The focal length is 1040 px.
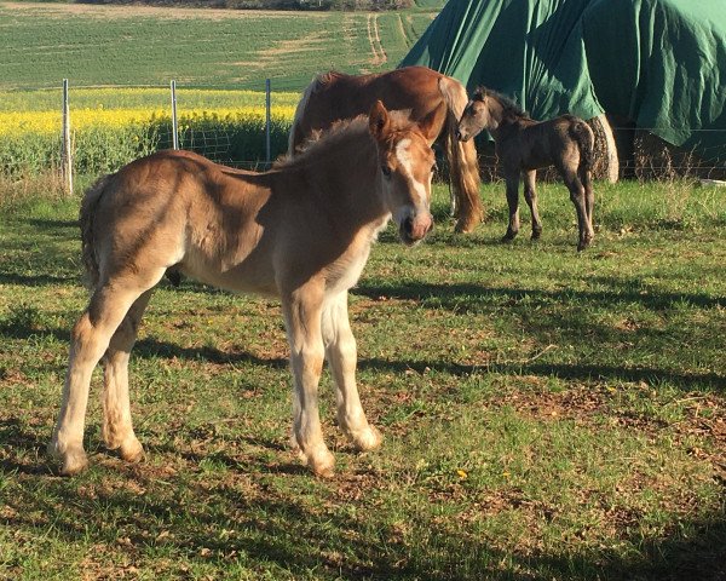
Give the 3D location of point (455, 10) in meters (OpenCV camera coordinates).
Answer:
(1.81, -5.46, 20.36)

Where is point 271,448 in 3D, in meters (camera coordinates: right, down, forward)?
(-0.55, 0.95, 6.27)

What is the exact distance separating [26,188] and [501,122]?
7797 mm

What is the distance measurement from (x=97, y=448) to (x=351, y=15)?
68.5m

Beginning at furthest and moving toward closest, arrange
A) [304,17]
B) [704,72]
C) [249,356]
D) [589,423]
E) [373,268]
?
[304,17], [704,72], [373,268], [249,356], [589,423]

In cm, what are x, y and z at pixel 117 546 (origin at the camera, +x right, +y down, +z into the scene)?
(-117, 122, 498)

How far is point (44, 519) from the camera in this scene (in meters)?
5.24

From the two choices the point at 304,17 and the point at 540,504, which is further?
the point at 304,17

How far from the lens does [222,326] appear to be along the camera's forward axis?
9102mm

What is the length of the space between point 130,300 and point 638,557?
9.70 ft

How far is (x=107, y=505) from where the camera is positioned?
5406 mm

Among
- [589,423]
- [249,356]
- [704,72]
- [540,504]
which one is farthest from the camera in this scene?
[704,72]

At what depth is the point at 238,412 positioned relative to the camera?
22.5 feet

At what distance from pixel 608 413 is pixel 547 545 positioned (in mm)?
2013

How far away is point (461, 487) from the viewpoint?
566cm

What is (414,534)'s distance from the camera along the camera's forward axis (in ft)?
16.6

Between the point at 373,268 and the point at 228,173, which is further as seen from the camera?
the point at 373,268

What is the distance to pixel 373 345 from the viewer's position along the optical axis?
8.48m

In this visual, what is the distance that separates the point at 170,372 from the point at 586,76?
12.6m

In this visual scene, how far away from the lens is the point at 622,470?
582cm

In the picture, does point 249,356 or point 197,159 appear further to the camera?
point 249,356

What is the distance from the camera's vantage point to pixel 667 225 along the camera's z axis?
45.2ft

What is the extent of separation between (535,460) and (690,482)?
85 cm
